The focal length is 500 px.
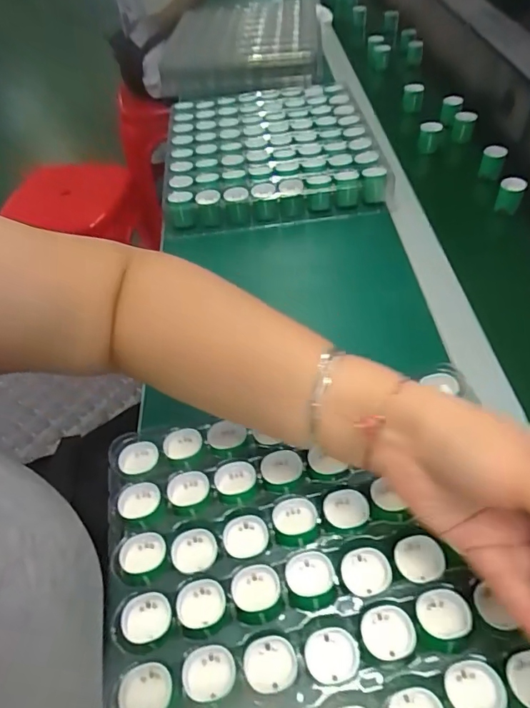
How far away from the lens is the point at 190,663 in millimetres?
299

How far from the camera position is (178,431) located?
0.404 m

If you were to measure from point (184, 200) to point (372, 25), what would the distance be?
81.6cm

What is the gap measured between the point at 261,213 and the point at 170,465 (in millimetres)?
372

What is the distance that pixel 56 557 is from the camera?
252 mm

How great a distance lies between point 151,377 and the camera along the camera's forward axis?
34.6cm

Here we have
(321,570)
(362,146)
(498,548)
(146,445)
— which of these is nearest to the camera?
(498,548)

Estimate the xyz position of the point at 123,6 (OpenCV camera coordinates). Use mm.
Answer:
(-385, -942, 1350)

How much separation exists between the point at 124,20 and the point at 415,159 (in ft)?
3.502

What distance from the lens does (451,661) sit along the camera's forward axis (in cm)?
28.3

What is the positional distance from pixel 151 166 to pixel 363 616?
6.297 feet

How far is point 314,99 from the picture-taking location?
775 mm

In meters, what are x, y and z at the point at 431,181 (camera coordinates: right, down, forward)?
(0.255, -0.264, 0.761)

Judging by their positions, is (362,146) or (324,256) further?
(362,146)

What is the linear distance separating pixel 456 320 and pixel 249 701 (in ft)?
1.316

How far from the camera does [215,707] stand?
0.280 m

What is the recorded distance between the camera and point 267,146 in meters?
0.704

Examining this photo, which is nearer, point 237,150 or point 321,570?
point 321,570

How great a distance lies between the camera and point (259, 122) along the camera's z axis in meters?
0.749

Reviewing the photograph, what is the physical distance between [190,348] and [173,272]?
0.182 feet

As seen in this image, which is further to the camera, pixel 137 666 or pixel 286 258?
pixel 286 258

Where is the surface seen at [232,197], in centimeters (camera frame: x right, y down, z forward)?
(-4.1, -19.7, 62.8)

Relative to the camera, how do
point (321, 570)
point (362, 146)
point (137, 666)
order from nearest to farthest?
1. point (137, 666)
2. point (321, 570)
3. point (362, 146)
